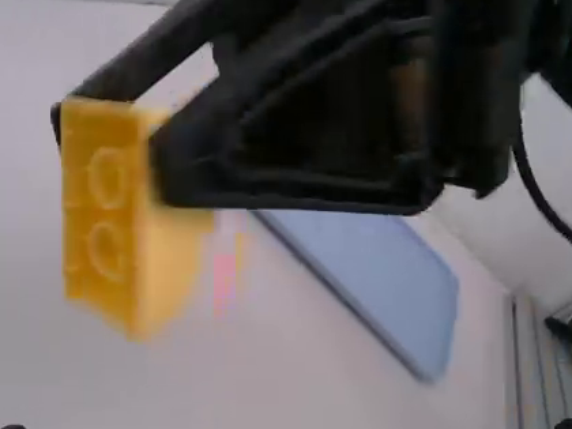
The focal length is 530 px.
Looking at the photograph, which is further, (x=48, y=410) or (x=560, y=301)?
(x=560, y=301)

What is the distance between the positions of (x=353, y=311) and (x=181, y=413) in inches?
10.00

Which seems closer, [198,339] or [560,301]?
[198,339]

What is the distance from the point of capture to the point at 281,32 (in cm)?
11.3

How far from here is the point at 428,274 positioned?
70.2 centimetres

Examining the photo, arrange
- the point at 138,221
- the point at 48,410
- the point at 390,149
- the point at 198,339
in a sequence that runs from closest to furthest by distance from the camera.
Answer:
1. the point at 138,221
2. the point at 390,149
3. the point at 48,410
4. the point at 198,339

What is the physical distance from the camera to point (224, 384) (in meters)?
0.354

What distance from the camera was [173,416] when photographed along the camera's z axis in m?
0.311

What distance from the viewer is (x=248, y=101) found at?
0.341 ft

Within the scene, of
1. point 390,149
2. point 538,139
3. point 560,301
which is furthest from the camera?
point 560,301

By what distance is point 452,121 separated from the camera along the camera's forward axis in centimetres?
13.7

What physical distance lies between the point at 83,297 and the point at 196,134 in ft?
0.129

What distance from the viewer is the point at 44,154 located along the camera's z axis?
39.5 centimetres

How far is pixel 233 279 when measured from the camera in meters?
0.439

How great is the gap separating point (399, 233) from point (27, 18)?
0.500m

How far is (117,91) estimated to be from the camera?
0.408ft

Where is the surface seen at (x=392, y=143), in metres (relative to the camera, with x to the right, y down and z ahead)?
(0.027, -0.018, 0.137)

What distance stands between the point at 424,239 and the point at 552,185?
8.63 inches

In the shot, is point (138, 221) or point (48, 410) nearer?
point (138, 221)

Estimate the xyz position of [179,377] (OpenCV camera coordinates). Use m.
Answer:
(-0.068, 0.105, 0.333)

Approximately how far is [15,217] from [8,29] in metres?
0.224

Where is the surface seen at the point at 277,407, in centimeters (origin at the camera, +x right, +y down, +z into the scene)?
(-0.6, 13.9, 37.1)

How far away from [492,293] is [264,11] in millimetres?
803
